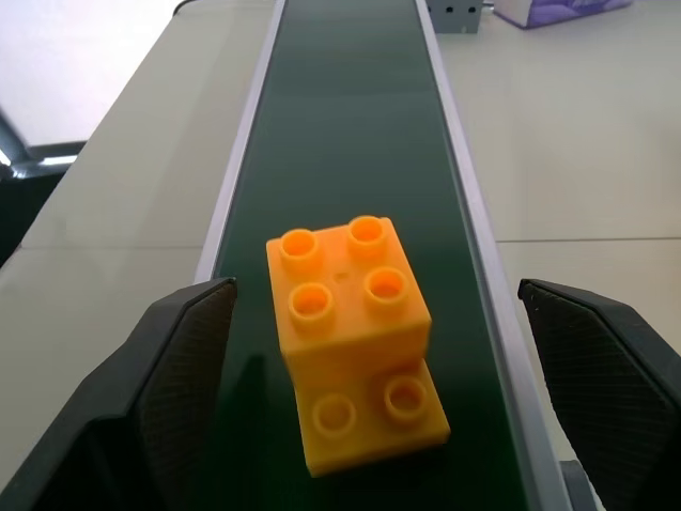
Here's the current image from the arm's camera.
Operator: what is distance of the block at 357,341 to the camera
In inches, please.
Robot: 3 in, roughly.
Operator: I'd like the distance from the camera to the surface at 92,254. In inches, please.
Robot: The camera is 9 in from the surface at 92,254.
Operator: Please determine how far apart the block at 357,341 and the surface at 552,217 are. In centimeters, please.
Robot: Estimated: 19 cm.
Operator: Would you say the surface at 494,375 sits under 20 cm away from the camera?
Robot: Yep
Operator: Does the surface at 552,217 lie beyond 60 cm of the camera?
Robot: Nope
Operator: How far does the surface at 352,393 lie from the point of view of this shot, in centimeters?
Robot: That's 9 cm.
